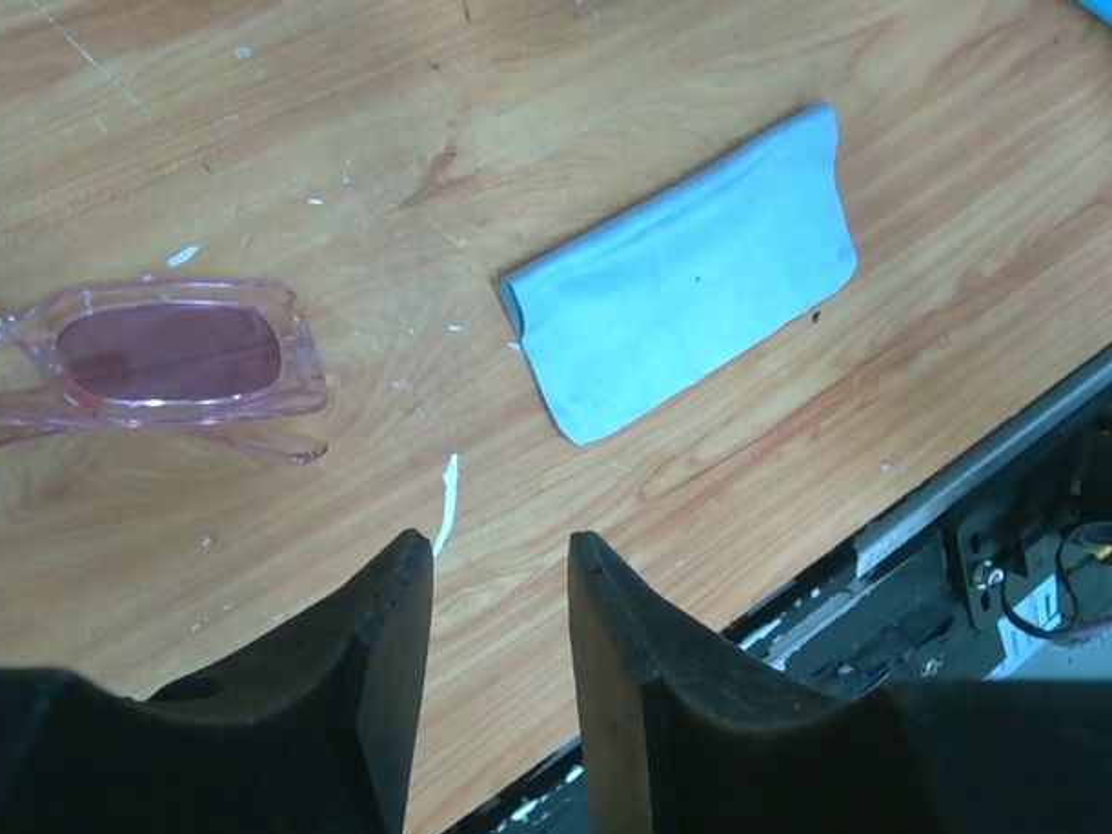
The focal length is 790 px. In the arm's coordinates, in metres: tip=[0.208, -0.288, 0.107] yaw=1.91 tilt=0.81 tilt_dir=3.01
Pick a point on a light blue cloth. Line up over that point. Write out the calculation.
Light blue cloth: pixel (643, 305)
Where the gripper would land: (360, 453)
Offset right in the image ≈ 0.097 m
Offset up in the image ≈ 0.046 m
Image right, in the arm's axes = (cos(yaw), sin(yaw)) = (cos(1.91), sin(1.91)) = (-0.333, 0.943)
Image up, in the arm's axes = (-sin(yaw), cos(yaw)) = (-0.943, -0.333)
Move = offset right × image right + offset up × image up = 0.097 × (-0.333, 0.943) + 0.046 × (-0.943, -0.333) = (-0.076, 0.076) m
Goal = tip + move = (0.208, -0.288) + (-0.076, 0.076) = (0.132, -0.212) m
Distance to move = √((-0.076)² + 0.076²) = 0.107 m
Lined up to begin with (within 0.02 m)? 0.107 ≥ 0.02, so no
